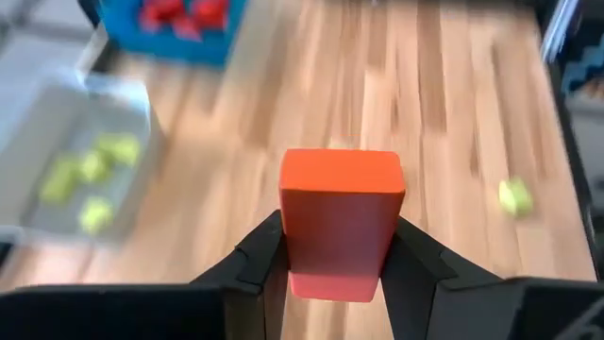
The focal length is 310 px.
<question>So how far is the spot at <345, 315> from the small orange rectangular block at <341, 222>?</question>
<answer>approx. 31.9 centimetres</answer>
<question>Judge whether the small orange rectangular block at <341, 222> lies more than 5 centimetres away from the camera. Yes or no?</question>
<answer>yes</answer>
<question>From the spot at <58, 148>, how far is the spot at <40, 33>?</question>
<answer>approx. 179.2 centimetres</answer>
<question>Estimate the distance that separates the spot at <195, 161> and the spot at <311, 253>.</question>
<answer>approx. 37.2 centimetres</answer>
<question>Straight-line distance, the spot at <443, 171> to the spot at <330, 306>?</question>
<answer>approx. 24.4 centimetres</answer>
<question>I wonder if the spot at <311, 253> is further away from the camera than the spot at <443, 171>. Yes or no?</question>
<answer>no</answer>
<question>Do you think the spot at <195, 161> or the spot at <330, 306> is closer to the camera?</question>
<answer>the spot at <330, 306></answer>
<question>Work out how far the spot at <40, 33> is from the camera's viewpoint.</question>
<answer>approx. 163.0 centimetres</answer>
